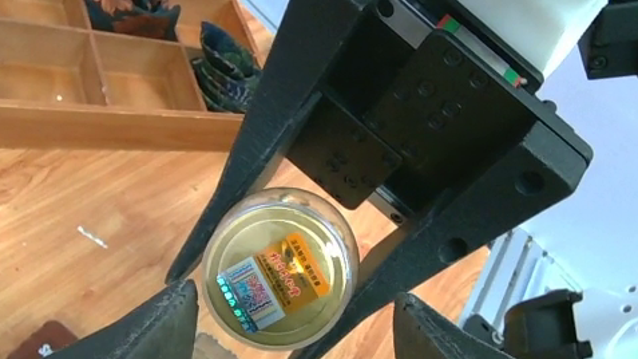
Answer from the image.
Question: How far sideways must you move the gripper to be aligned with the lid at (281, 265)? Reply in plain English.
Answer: Close to 0.3 cm to the left.

